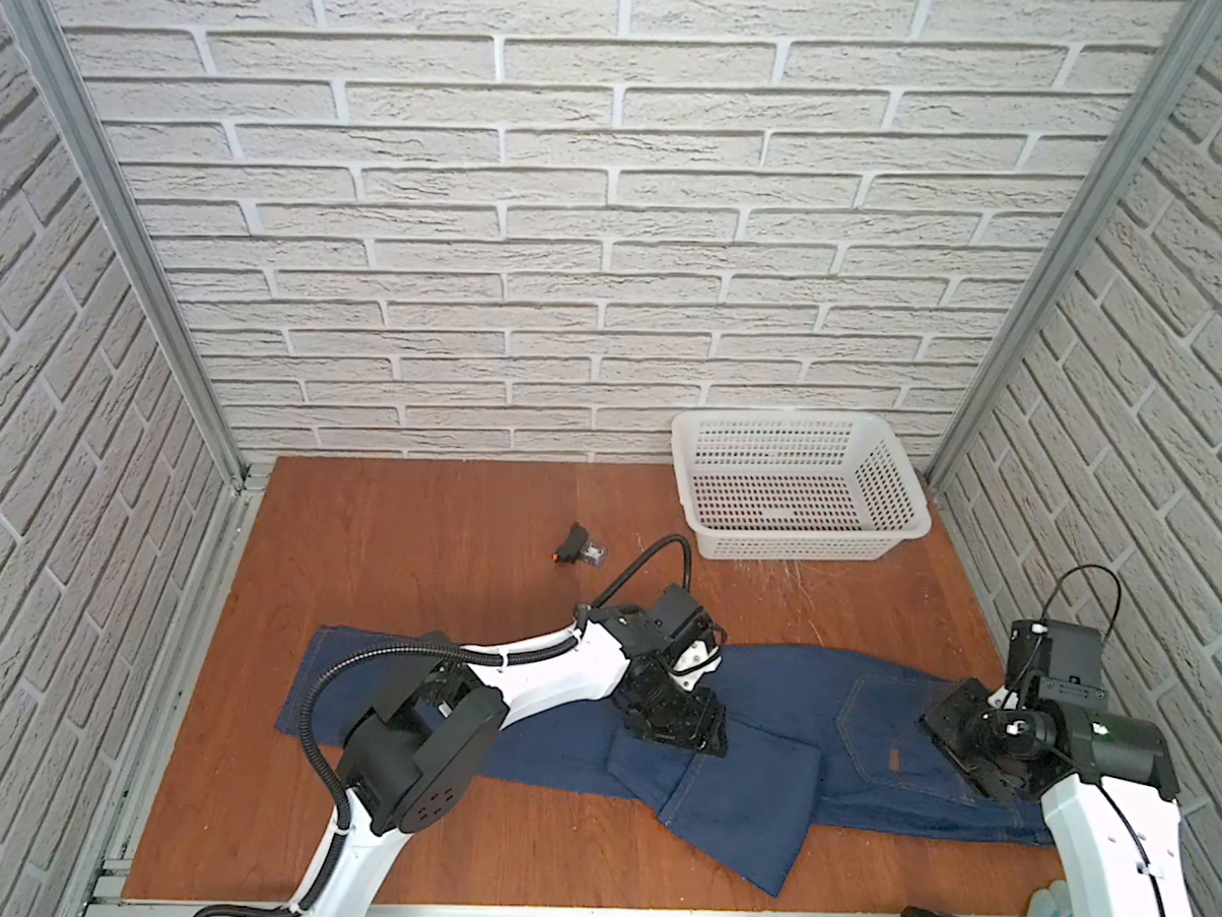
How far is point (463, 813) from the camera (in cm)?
88.1
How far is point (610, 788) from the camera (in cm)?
89.4
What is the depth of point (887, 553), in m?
1.117
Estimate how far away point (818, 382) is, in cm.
115.4
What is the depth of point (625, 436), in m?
1.234
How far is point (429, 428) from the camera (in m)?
1.214
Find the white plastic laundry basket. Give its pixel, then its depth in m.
(750, 484), 1.234 m
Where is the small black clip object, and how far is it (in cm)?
(575, 547), 112.1 cm
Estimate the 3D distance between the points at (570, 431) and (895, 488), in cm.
51.7
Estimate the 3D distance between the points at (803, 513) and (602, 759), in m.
0.551
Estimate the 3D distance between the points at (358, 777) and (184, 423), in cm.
79.1
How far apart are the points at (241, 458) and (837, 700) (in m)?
1.014
